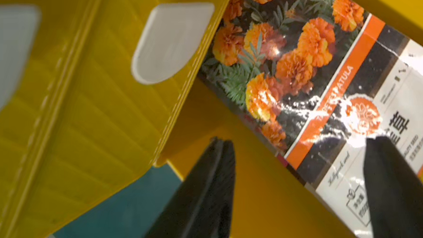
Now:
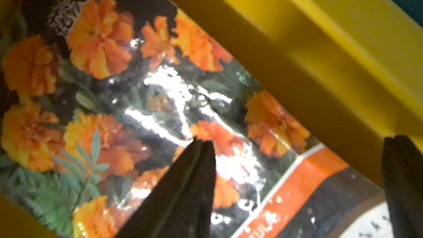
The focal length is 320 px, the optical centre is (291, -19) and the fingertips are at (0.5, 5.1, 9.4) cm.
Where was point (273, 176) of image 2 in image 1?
[349, 43]
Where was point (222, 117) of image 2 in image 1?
[321, 14]
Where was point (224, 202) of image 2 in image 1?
[324, 64]
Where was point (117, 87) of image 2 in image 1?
[270, 7]
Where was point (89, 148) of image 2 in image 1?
[256, 44]
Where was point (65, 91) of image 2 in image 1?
[246, 13]
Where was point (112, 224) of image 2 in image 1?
[267, 88]
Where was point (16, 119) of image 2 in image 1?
[221, 34]
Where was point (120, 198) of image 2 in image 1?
[271, 72]
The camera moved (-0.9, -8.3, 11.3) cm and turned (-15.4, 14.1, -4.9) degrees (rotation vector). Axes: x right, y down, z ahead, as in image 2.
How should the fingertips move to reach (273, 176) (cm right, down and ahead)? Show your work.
Match in image 1: (349, 43)
Lens distortion: small
With the camera's turn undone = (349, 43) rotated by (15.4, -14.1, 4.9) degrees = (267, -43)
Shift in y = -43 - 176 = -219 px
Pixels from centre = -43 - (-19) = -24 px
Depth = (focal length * move down - pixels from centre * move ahead) / shift = (320 * (-8.3) - (-24) * 11.3) / (-219) = (-2656 - (-271.2)) / (-219) = -2384.8 / (-219) = 10.9 cm
Right of the camera ≈ -0.6 cm
Down from the camera ≈ 6.2 cm
Offset = (right, down, depth) - fingertips = (-0.6, 6.2, 10.9) - (0.5, 5.1, 9.4) = (-1.1, 1.1, 1.5) cm
Between the fingers? maybe
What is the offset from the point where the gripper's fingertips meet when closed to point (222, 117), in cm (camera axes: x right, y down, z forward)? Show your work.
Match in image 1: (321, 14)
Lens distortion: small
With the camera's turn undone = (321, 14) rotated by (15.4, -14.1, 4.9) degrees = (242, -74)
Shift in y = -74 - 117 = -191 px
Pixels from centre = -74 - (-19) = -55 px
Depth = (focal length * move down - pixels from centre * move ahead) / shift = (320 * (-8.3) - (-55) * 11.3) / (-191) = (-2656 - (-621.5)) / (-191) = -2034.5 / (-191) = 10.7 cm
Right of the camera ≈ -2.3 cm
Down from the camera ≈ 4.2 cm
Offset = (right, down, depth) - fingertips = (-2.3, 4.2, 10.7) - (0.5, 5.1, 9.4) = (-2.8, -0.9, 1.3) cm
Between the fingers? maybe
